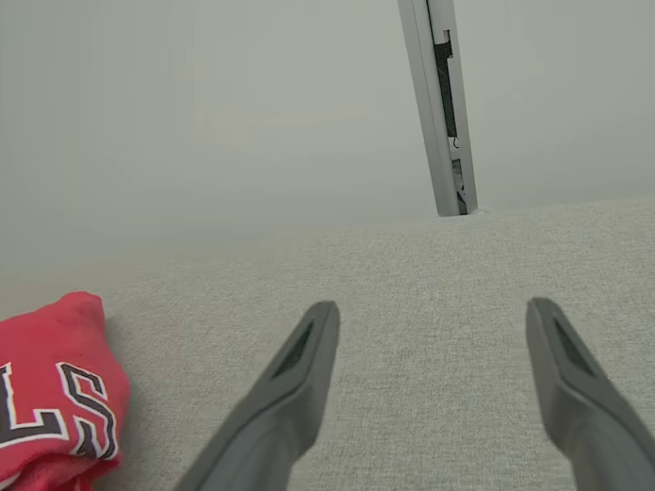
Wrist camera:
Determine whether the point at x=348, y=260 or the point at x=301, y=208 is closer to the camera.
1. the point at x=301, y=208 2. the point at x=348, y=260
2. the point at x=348, y=260
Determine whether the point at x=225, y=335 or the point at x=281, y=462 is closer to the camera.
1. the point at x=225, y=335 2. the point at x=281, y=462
2. the point at x=281, y=462
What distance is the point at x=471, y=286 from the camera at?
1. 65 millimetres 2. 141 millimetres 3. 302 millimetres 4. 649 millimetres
3. 302 millimetres
